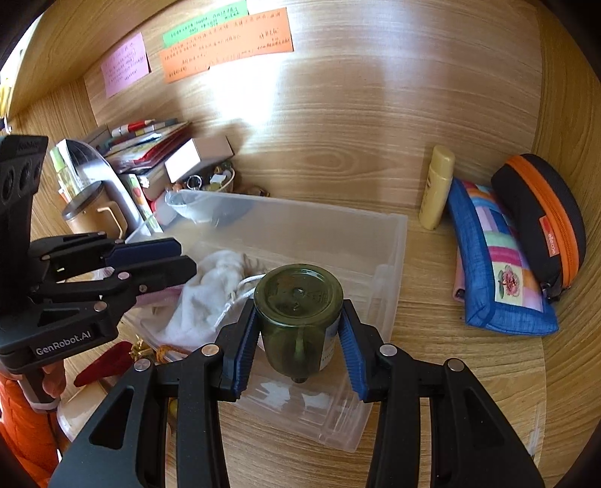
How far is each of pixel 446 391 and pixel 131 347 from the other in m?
0.23

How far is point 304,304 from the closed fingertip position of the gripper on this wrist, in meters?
0.03

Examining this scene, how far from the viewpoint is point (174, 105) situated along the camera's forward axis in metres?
0.28

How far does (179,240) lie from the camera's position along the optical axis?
12.09 inches

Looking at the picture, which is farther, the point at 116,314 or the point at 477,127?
the point at 477,127

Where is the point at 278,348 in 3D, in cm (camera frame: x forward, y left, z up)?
(10.1, 0.9, -4.6)

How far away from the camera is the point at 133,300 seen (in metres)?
0.10

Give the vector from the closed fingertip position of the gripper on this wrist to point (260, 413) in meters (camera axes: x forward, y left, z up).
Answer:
(0.017, 0.030, -0.090)

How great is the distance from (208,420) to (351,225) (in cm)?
17.6

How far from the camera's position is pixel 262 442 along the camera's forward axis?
12.8 centimetres

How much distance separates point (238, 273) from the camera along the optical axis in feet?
0.47

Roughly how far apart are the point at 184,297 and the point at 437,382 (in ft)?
0.43

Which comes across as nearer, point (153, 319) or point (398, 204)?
point (153, 319)

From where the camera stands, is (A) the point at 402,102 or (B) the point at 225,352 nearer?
(B) the point at 225,352

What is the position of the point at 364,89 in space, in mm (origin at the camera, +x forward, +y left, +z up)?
(212, -78, 184)

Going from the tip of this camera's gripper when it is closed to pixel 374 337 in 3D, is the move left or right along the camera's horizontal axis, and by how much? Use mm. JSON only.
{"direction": "right", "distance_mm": 31}

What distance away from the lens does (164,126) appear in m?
0.28

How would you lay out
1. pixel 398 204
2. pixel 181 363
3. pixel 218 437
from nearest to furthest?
pixel 218 437
pixel 181 363
pixel 398 204

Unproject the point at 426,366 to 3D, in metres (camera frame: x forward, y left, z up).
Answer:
(0.069, -0.048, -0.044)

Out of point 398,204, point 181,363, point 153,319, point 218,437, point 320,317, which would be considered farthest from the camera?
point 398,204

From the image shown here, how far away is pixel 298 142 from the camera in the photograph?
11.24 inches

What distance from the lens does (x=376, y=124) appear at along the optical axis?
23.8 cm

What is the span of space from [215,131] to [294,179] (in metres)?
0.14

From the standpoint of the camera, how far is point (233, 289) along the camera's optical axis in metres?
0.13

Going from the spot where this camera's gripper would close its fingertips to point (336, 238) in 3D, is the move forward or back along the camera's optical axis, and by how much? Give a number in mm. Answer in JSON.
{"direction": "forward", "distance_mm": 82}

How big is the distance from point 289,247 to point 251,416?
17.1cm

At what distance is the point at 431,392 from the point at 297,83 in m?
0.30
